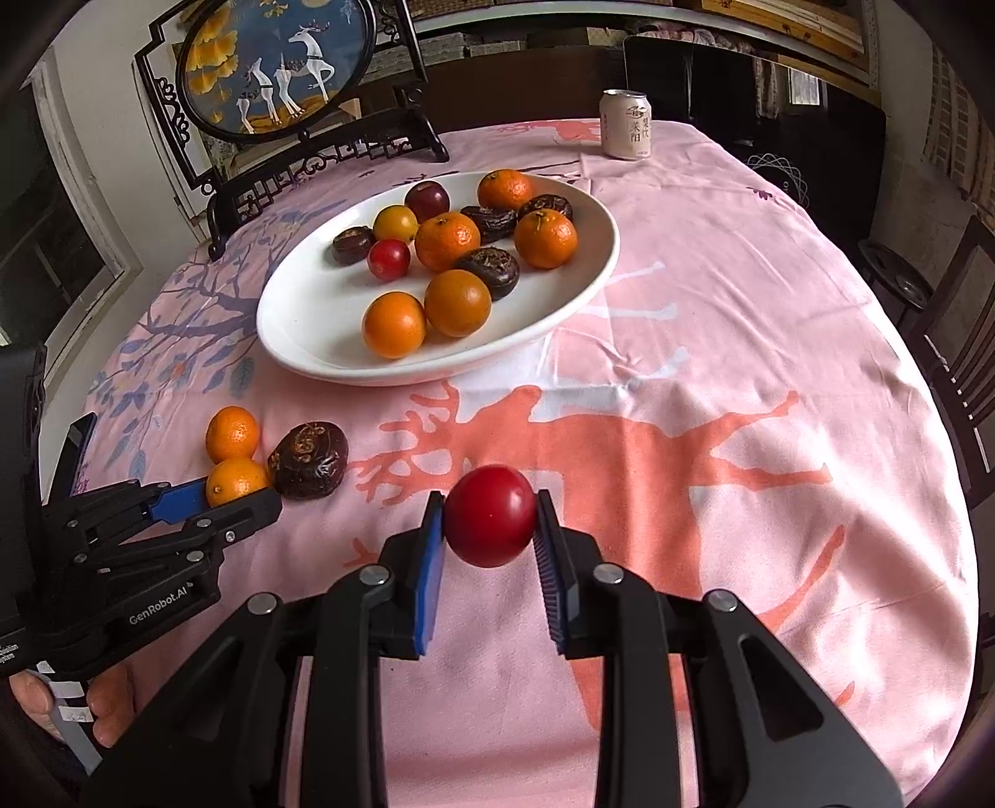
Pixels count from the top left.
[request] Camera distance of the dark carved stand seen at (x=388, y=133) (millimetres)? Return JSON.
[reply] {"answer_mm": 465}
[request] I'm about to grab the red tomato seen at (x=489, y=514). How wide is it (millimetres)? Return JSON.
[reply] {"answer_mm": 27}
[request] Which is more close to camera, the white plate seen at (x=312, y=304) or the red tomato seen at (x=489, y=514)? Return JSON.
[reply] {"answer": "red tomato"}
